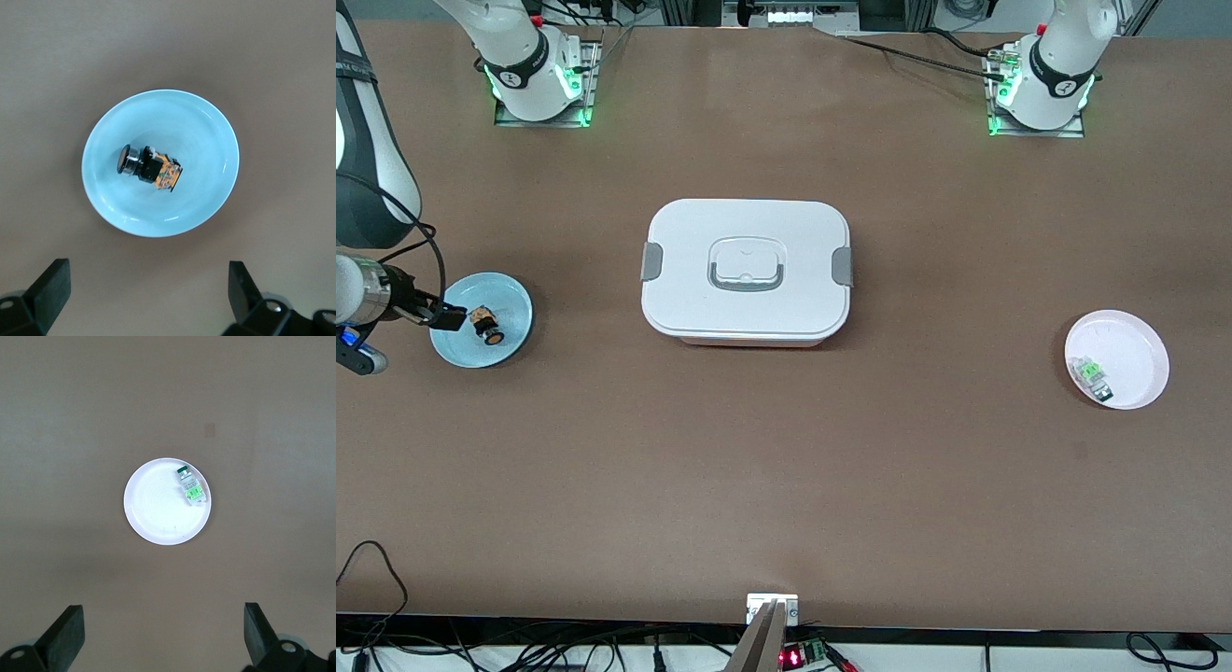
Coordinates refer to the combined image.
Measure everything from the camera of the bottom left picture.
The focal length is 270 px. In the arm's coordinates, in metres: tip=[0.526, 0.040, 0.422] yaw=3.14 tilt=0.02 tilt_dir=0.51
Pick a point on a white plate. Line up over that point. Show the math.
White plate: at (166, 504)
Spot straight below the gripper: (182, 515)
Gap right in the picture ≈ -0.035 m
Gap up in the picture ≈ 0.025 m
Picture right, in the arm's axes = (cos(yaw), sin(yaw)) = (cos(3.14), sin(3.14)) = (-1.000, 0.002)
Picture up, in the arm's axes = (-sin(yaw), cos(yaw)) = (-0.002, -1.000)
Move = gap right * picture right + gap up * picture up = -0.035 * (-1.000, 0.002) + 0.025 * (-0.002, -1.000) = (0.035, -0.025) m
New position = tip + move = (0.526, 0.040) + (0.035, -0.025) = (0.561, 0.015) m
Distance to move = sqrt(0.035^2 + (-0.025)^2) = 0.043 m
Lined up before moving (within 0.02 m)? 0.043 >= 0.02, so no
